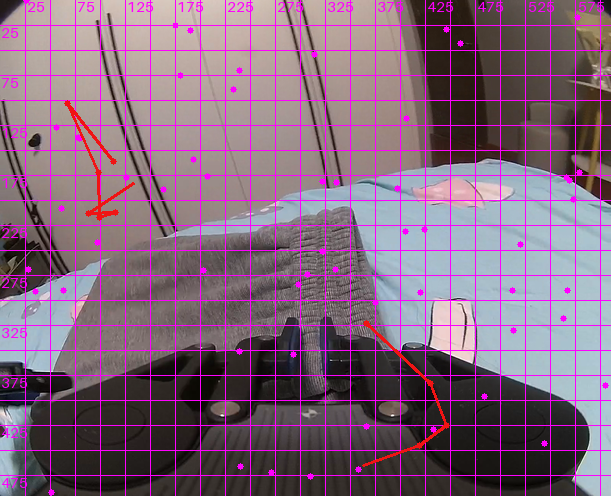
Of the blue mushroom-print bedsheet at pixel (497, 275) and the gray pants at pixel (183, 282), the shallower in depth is the blue mushroom-print bedsheet.
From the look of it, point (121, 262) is 28.6 centimeters from the camera.
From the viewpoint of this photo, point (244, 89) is 97.9 centimeters away.
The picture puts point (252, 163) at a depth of 115.6 centimeters.
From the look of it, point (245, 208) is 125.9 centimeters from the camera.
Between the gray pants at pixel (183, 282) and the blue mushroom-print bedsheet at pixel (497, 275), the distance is 28.9 centimeters.
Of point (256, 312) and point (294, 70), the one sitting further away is point (294, 70).
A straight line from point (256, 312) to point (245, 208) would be 112.7 centimeters long.
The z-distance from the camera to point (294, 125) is 109.0 centimeters.
